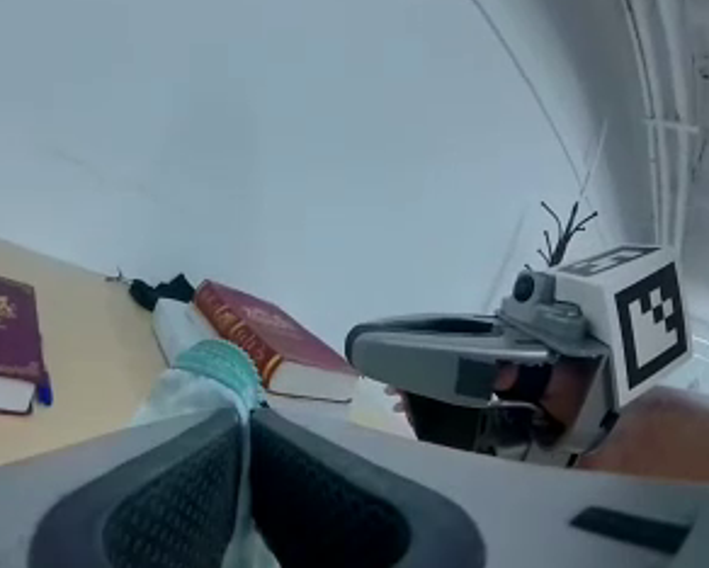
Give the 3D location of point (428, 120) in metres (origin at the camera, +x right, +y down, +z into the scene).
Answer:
(0.267, -0.532, 1.187)

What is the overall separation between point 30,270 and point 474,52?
1.545 m

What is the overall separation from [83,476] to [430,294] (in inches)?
59.06

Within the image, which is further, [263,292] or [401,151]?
[401,151]

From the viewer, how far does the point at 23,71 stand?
429 mm

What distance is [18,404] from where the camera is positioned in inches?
9.37

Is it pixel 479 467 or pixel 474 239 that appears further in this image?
pixel 474 239

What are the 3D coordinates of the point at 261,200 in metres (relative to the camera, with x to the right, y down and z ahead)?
(-0.227, -0.209, 0.883)

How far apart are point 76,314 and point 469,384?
0.561 m

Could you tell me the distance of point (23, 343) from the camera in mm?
269

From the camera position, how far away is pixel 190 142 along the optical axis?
0.711 meters

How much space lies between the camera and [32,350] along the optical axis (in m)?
0.271

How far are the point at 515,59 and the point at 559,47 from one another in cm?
54.2

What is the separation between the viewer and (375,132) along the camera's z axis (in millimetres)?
1051

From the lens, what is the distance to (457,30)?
3.794 ft

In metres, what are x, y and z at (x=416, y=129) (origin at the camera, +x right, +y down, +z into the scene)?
(0.218, -0.489, 1.161)

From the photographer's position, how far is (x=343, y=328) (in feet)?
4.094

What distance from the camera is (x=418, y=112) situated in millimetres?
1147

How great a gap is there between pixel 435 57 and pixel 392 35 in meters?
0.215

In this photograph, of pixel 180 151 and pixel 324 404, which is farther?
pixel 180 151

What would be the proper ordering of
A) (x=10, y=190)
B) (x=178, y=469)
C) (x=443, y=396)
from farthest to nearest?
1. (x=10, y=190)
2. (x=443, y=396)
3. (x=178, y=469)

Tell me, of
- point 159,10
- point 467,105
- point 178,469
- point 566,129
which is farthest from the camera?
point 566,129

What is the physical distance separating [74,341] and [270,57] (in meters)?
0.754
